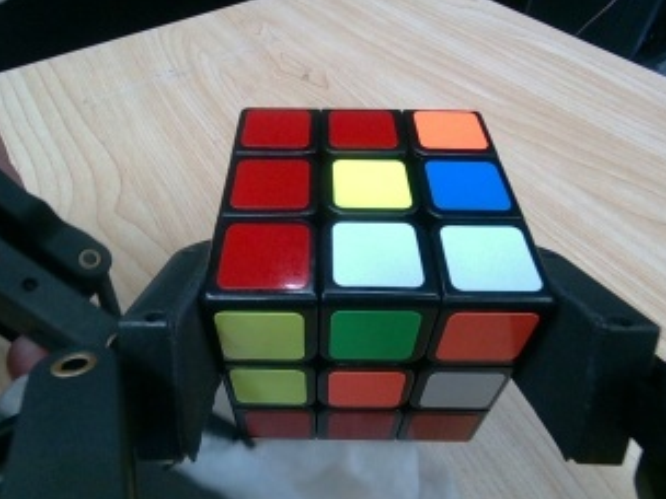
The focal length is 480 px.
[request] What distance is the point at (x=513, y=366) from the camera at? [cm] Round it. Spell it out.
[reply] eight centimetres
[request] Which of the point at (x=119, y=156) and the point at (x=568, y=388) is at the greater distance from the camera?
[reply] the point at (x=119, y=156)
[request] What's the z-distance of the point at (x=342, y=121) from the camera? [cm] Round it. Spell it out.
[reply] ten centimetres
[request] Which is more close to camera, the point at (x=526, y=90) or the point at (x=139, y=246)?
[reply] the point at (x=139, y=246)
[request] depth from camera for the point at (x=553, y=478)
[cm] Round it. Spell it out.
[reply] sixteen centimetres
